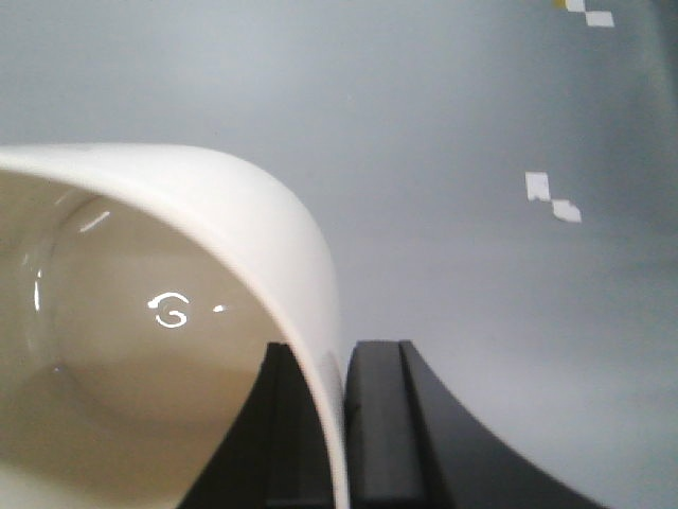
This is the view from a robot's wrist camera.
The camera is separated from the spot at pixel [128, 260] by 16.2 cm.
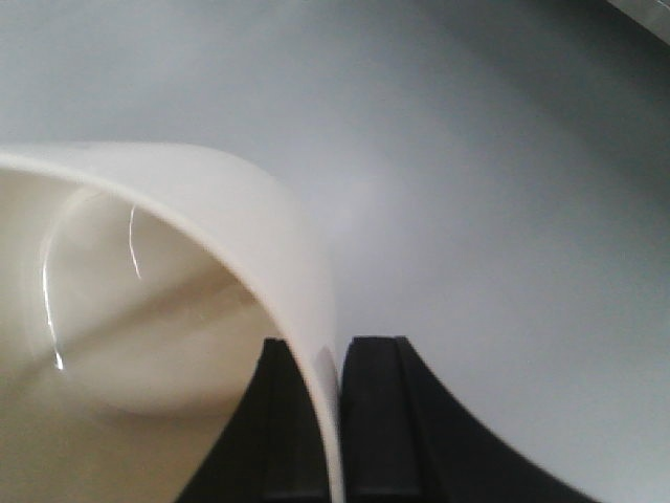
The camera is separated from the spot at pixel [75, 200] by 15.2 cm.
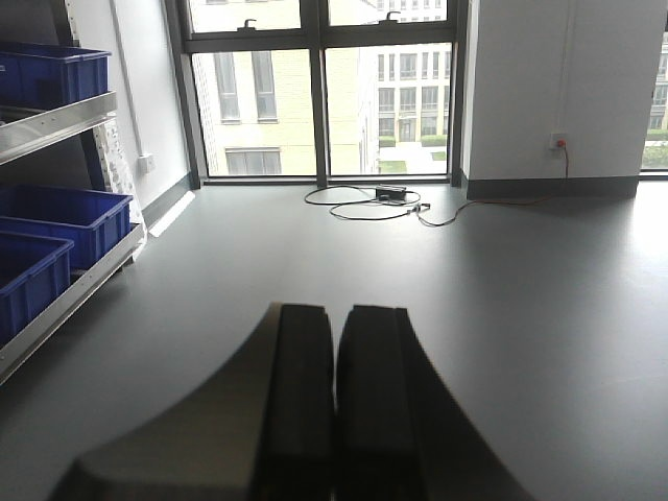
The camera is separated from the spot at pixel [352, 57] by 300.2 cm.
